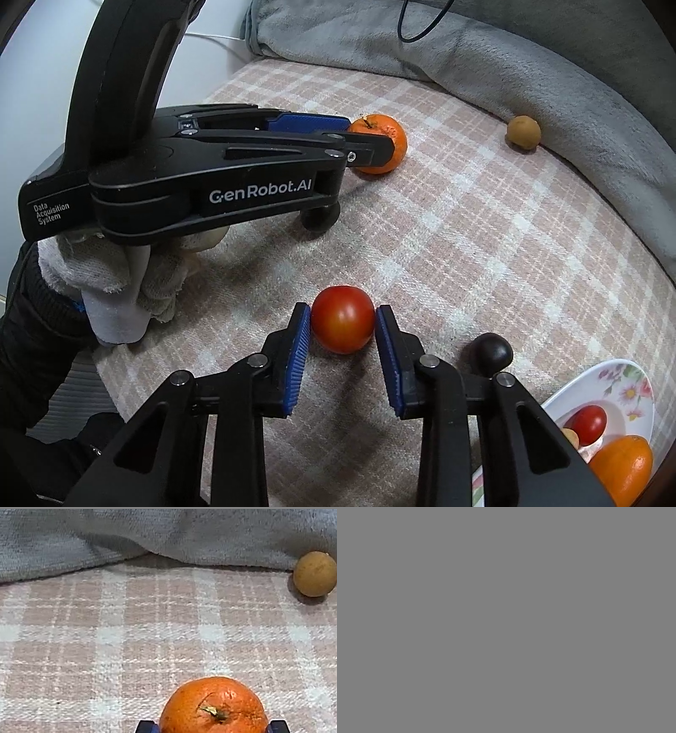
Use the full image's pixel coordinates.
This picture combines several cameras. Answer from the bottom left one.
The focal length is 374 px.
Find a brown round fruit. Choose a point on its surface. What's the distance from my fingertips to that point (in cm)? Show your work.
Where the fingertips would meet: at (212, 732), depth ≈ 13.1 cm
Brown round fruit: at (316, 574), depth ≈ 20.0 cm
Forward = object depth - fingertip depth = 20.0 - 13.1 = 6.9 cm
Right of the fingertips ≈ 5.7 cm
Down from the fingertips ≈ -6.9 cm
Straight-line distance = √(forward² + right² + down²) = √(6.9² + 5.7² + (-6.9)²) = 11.3 cm
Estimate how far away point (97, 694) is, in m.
0.14
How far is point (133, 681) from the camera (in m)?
0.15
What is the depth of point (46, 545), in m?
0.17
